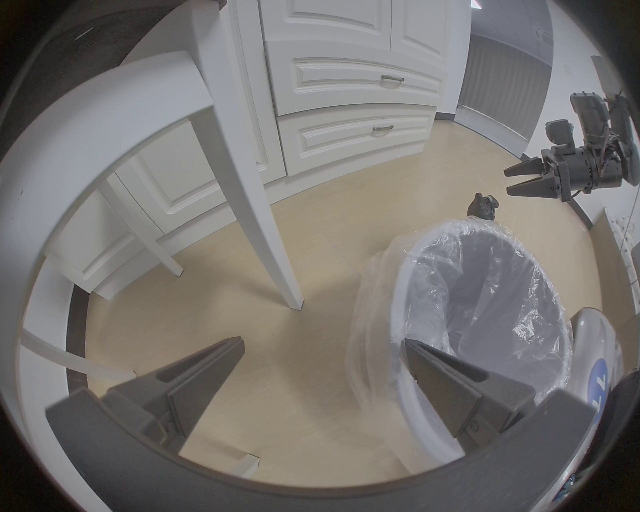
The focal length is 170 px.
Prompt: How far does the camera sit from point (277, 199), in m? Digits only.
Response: 0.551

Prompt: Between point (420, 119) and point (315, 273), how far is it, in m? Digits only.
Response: 0.820

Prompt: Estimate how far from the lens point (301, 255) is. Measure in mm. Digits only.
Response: 436

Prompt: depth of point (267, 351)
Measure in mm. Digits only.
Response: 307

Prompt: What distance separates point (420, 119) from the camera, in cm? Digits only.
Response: 57.9

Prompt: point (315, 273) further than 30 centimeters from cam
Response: Yes

